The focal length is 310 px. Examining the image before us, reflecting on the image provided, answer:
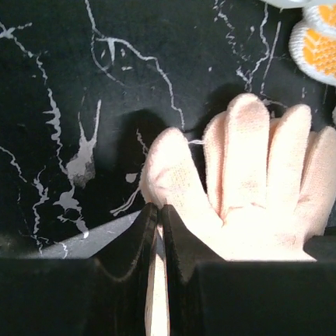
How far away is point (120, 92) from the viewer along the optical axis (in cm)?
13.0

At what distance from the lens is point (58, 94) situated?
0.390ft

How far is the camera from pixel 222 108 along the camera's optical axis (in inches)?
6.21

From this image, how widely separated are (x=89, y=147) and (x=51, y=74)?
0.033m

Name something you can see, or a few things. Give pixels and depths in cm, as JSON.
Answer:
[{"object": "cream glove", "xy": [260, 193], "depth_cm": 16.8}]

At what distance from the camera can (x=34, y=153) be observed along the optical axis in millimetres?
122

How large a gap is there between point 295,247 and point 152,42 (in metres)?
0.153

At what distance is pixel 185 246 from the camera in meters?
0.090

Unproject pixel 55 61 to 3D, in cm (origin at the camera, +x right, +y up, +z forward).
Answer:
(-4.3, 4.1, 11.5)

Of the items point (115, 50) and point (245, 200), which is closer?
point (115, 50)

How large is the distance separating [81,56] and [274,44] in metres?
0.100

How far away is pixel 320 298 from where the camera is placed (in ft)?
0.103

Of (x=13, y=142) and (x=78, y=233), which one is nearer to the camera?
(x=13, y=142)

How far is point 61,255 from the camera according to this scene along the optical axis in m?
0.142

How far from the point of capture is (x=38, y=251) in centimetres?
13.6

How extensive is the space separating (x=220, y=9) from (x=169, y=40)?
29mm

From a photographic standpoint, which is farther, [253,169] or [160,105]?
[253,169]

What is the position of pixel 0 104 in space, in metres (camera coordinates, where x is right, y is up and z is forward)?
(-0.062, 0.024, 0.110)
